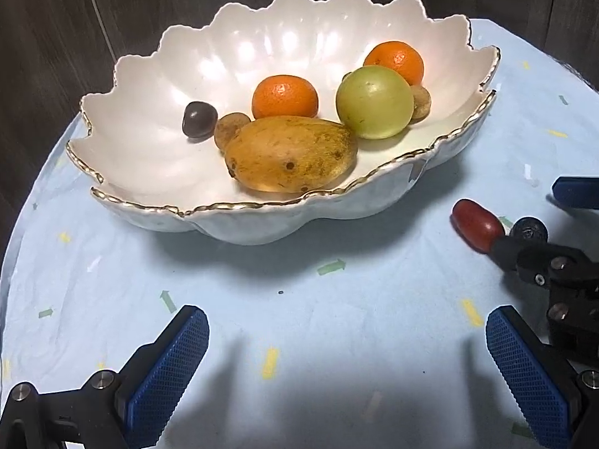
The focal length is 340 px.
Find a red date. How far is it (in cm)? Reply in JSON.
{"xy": [472, 221], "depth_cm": 16.9}
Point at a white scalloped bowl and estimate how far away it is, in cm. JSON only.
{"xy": [162, 181], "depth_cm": 19.6}
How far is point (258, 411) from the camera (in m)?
0.123
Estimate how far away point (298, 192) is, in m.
0.183
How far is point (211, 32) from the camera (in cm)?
27.3
